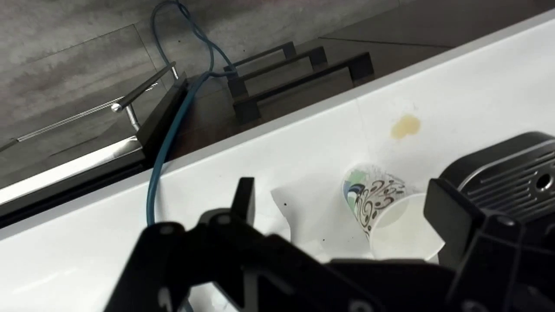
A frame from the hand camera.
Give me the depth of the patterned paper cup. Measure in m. 0.298 m
